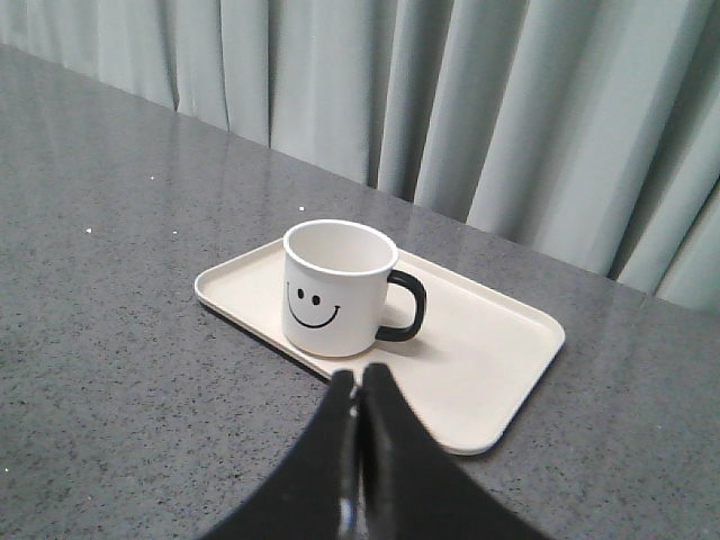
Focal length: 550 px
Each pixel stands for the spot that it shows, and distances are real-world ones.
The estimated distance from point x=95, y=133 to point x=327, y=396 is 87.1 centimetres.
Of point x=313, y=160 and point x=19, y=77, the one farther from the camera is point x=19, y=77.
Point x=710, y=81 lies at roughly 55.9 centimetres from the camera.
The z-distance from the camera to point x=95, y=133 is 84.7 centimetres.
